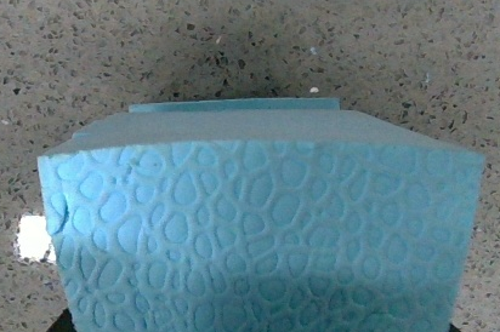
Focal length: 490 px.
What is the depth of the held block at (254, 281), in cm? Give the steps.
Physical span ≈ 5.8 cm
Endpoints: (61, 281), (459, 281)
Apparent span = 459 - 61 = 398 px
Depth = focal length × physical span / apparent span = 490 × 5.8 / 398 = 7.1 cm
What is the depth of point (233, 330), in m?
0.070
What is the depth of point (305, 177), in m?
0.066
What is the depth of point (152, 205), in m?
0.067
